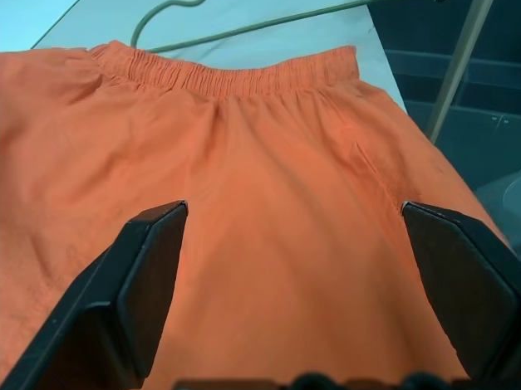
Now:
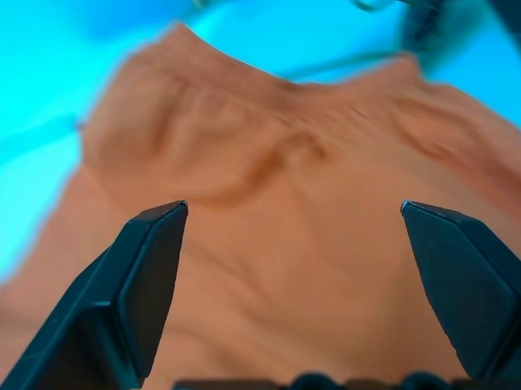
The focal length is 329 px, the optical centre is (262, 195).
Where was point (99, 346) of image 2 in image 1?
on the gripper
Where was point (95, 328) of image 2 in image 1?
on the gripper
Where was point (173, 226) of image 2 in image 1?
on the gripper
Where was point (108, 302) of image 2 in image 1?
on the gripper
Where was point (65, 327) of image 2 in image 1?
on the gripper
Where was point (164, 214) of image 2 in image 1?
on the gripper
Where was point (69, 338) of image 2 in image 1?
on the gripper
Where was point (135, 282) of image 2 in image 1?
on the gripper
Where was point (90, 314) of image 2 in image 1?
on the gripper
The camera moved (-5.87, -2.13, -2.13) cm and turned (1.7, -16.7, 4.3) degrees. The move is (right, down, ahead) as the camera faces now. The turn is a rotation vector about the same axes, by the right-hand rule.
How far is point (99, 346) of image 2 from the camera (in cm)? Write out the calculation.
In image 1: it moves with the camera, so can't triangulate
Depth ≈ 6.1 cm
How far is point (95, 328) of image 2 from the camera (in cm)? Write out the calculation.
In image 1: it moves with the camera, so can't triangulate
Depth ≈ 6.0 cm
